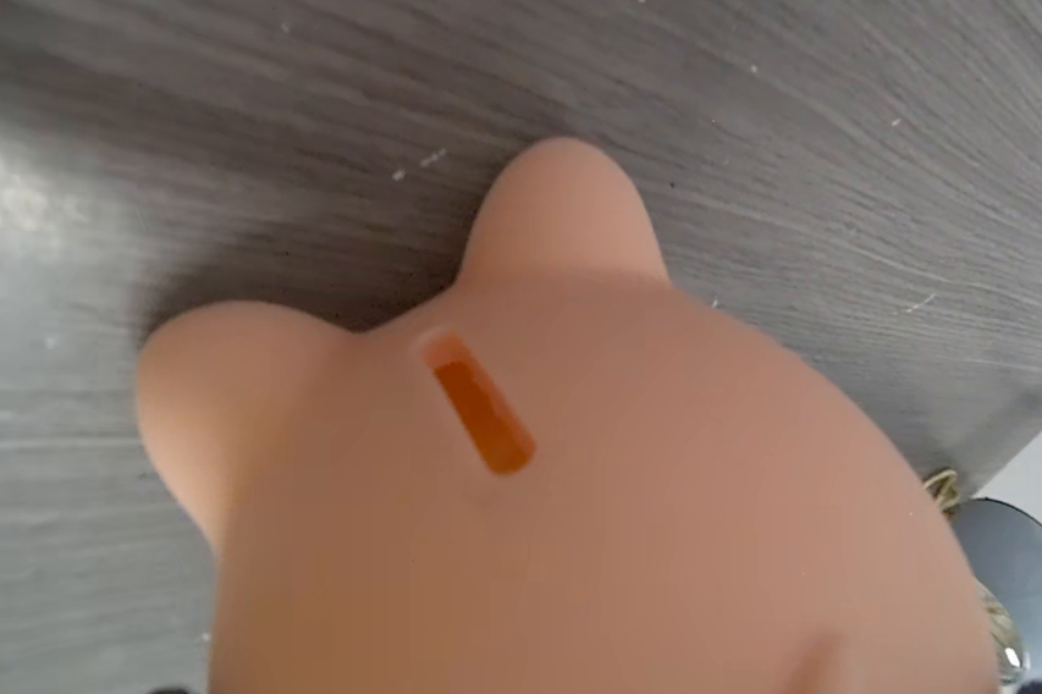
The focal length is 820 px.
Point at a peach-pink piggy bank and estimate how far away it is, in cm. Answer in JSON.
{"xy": [604, 678], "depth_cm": 7.6}
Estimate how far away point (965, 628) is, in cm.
9.3
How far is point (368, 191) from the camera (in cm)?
12.4
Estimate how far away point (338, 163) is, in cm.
11.8
